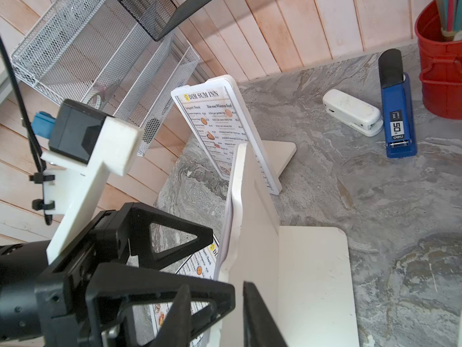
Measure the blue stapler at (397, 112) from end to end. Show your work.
True size ~ 15.2 cm
Edges: (392, 49), (402, 157)
Apparent size = sqrt((402 - 392)**2 + (157 - 49)**2) = 108 px
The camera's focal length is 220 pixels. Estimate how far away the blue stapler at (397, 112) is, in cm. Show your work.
Depth = focal length * true size / apparent size = 220 * 15.2 / 108 = 31.0 cm
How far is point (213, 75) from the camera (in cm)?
77.8
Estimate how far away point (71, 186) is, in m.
0.144
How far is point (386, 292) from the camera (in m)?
0.254
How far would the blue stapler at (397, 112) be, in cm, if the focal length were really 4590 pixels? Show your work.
Depth = focal length * true size / apparent size = 4590 * 15.2 / 108 = 646.0 cm
